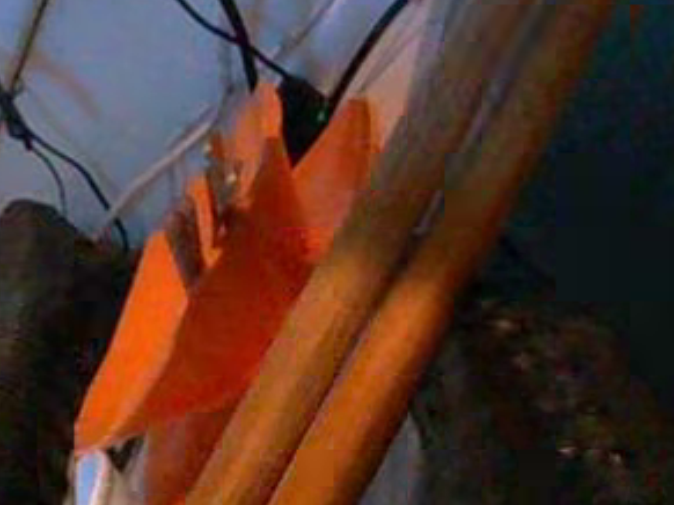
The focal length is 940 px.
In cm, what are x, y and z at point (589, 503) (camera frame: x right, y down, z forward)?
(1.7, 1.7, 6.7)

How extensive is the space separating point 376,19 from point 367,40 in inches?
0.66

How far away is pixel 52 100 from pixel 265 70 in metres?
0.191

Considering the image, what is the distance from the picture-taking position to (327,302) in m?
0.088

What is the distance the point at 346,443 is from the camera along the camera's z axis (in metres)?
0.081

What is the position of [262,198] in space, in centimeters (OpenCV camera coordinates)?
(-3.1, -2.3, 38.6)

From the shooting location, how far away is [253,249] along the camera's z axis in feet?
1.283

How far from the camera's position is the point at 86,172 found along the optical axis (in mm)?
722

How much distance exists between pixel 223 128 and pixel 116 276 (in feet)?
1.719

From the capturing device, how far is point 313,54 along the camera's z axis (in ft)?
1.843

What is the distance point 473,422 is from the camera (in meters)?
0.078

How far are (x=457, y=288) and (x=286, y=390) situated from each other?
0.059 ft

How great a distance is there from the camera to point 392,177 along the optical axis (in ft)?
0.311

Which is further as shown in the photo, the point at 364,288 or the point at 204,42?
the point at 204,42

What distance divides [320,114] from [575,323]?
490mm

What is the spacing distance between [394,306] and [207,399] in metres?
0.348

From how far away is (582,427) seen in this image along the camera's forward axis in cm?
7.1

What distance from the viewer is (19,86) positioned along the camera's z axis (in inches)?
25.70

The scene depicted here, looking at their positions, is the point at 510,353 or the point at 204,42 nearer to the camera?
the point at 510,353

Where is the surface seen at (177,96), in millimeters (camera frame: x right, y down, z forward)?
(-109, -107, 619)
